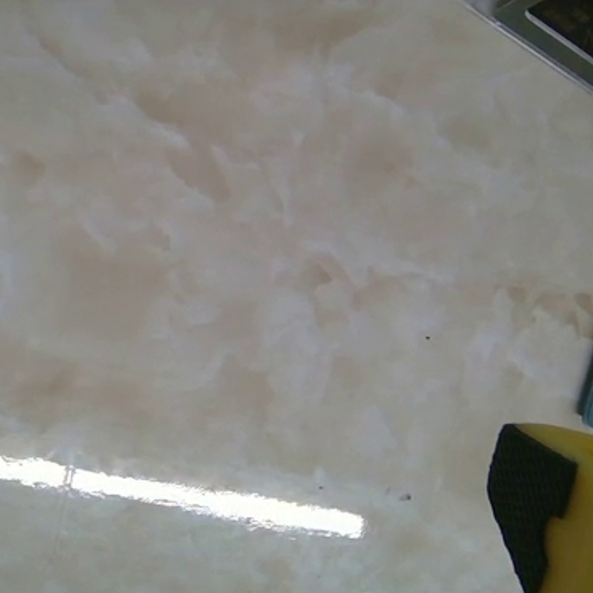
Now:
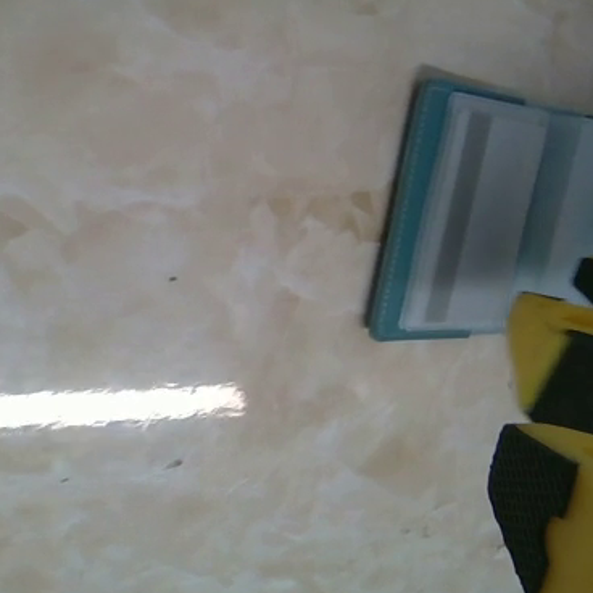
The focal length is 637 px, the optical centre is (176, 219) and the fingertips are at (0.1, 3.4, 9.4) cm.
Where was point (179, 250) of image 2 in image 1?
[436, 316]
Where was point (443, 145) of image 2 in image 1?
out of view
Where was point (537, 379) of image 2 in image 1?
out of view
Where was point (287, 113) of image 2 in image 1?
[531, 221]
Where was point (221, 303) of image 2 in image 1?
[461, 366]
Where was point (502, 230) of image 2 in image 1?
out of view
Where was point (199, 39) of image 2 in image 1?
[471, 157]
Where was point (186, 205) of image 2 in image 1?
[445, 281]
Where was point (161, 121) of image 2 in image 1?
[436, 214]
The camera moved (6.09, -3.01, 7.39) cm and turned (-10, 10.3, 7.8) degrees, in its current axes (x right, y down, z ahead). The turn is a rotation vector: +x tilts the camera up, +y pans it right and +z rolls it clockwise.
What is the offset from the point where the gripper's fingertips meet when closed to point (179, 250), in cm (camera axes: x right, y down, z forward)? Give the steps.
Same point in image 1: (436, 316)
Lens distortion: small
Corrected for the turn = (436, 316) rotated by (10, -10.3, -7.8) degrees = (312, 176)
Shift in x = 312 - 179 = 133 px
Pixels from centre = 312 - 176 = 136 px
Depth = (focal length * move right - pixels from centre * move ahead) / shift = (637 * 6.09 - 136 * 7.39) / 133 = (3879.33 - 1005.04) / 133 = 2874.29 / 133 = 21.6 cm
Right of the camera = (x - centre x) * depth / focal length = (179 - 176) * 21.6 / 637 = 0.1 cm
Down from the camera = (y - centre y) * depth / focal length = (250 - 219) * 21.6 / 637 = 1.1 cm
Offset = (right, down, depth) - fingertips = (0.1, 1.1, 21.6) - (0.1, 3.4, 9.4) = (0.0, -2.3, 12.2) cm
Between the fingers? no
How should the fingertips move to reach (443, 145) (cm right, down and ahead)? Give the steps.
Same point in image 1: out of view, so can't triangulate
Estimated depth: about 24.2 cm
Right of the camera: about 10.3 cm
Down from the camera: about -2.8 cm
Offset = (right, down, depth) - fingertips = (10.3, -2.8, 24.2) - (0.1, 3.4, 9.4) = (10.2, -6.2, 14.8) cm
Between the fingers? no
